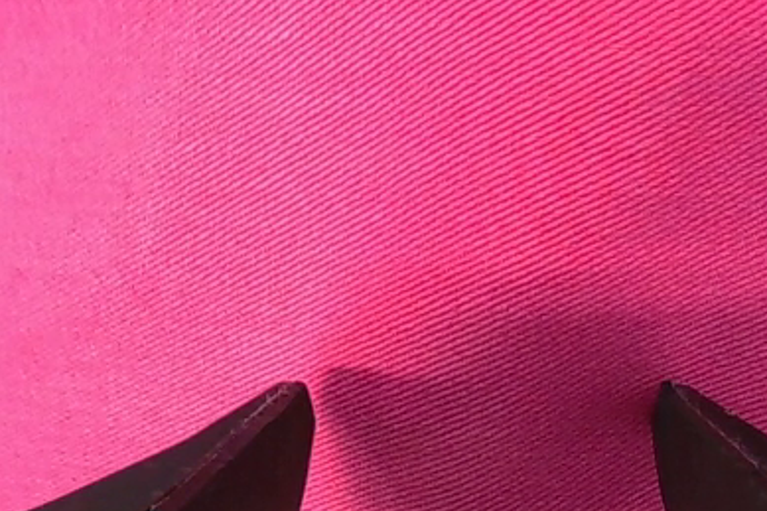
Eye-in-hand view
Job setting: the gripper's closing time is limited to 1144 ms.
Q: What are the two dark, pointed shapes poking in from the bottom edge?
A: They look like the fingers of the gripper that carries the camera.
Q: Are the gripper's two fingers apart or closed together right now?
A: The two fingers are apart, with a wide gap between them.
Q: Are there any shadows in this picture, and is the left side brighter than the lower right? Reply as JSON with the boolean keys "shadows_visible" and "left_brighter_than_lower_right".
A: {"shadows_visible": true, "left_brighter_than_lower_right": true}
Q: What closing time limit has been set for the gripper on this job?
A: The gripper's closing time is limited to 1144 ms.
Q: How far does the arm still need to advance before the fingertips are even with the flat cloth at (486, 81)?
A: approx. 1.5 in
